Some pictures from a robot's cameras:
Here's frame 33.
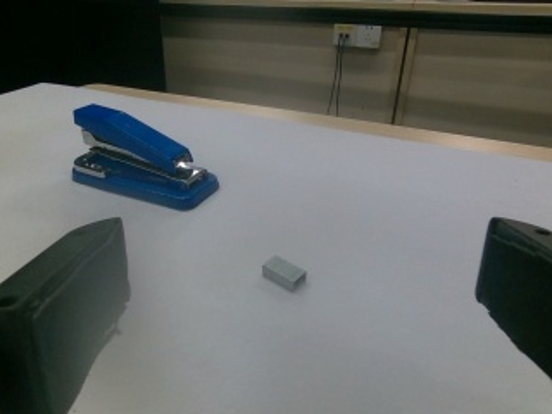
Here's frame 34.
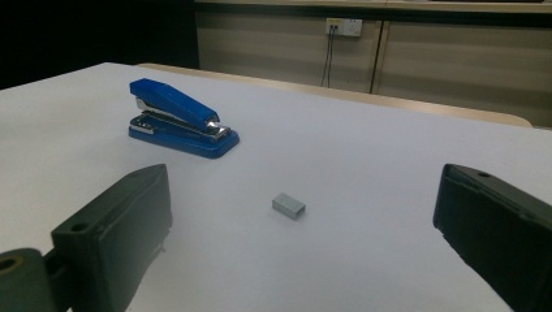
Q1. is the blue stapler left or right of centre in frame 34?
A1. Left

